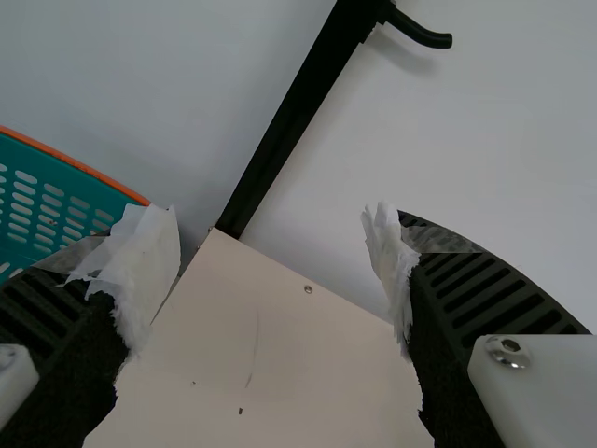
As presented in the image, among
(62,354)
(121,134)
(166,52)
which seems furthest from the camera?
(121,134)

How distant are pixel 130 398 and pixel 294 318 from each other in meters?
0.225

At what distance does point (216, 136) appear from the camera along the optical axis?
0.518 meters

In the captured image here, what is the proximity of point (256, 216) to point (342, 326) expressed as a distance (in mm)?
217

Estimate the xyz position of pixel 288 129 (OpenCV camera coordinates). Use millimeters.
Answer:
(-12, -106, 435)

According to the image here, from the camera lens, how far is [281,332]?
1.581ft

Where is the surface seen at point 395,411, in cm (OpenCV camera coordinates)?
(13.2, 26.1, 48.8)

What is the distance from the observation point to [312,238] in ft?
1.944

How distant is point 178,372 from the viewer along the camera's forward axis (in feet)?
1.270

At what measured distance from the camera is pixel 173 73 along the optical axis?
0.476 meters

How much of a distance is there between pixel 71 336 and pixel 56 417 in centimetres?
1.5

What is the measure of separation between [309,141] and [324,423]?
1.160 feet

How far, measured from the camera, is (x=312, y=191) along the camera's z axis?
54.1cm

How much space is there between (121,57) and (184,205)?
0.238 m

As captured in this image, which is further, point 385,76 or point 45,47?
point 45,47

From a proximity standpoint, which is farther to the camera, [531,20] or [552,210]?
[552,210]

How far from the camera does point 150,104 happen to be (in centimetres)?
51.0

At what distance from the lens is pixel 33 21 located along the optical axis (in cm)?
47.5

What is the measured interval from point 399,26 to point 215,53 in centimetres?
22.3

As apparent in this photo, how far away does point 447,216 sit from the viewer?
1.708 ft

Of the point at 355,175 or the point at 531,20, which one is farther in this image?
the point at 355,175

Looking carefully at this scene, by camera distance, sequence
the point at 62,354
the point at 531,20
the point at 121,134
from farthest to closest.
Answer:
the point at 121,134 > the point at 531,20 > the point at 62,354

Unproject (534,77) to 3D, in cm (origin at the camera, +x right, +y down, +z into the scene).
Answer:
(26.4, -15.7, 40.2)
